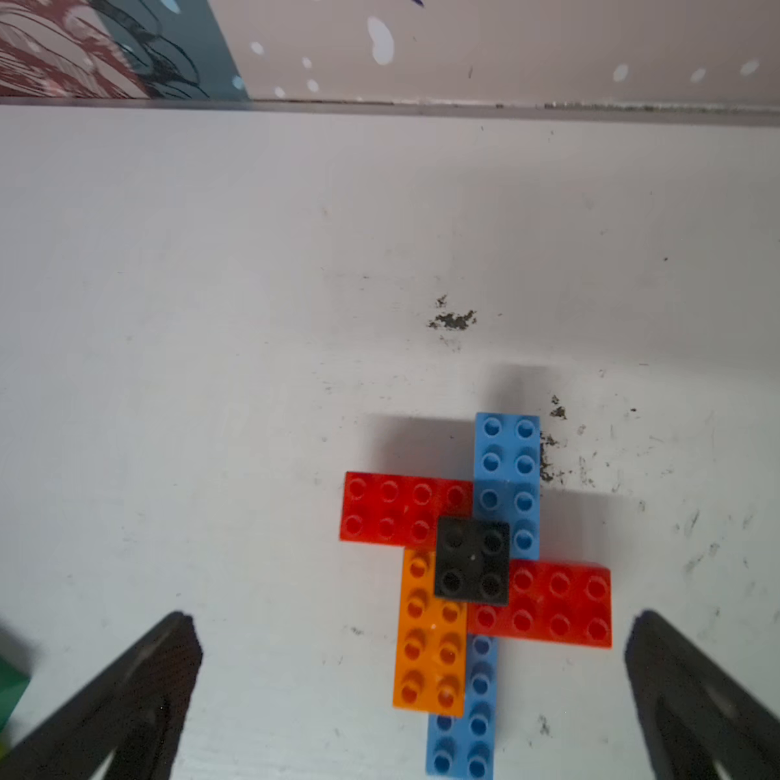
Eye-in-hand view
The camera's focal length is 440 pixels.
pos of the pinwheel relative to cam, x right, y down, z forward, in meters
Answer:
(0.032, 0.095, 0.197)
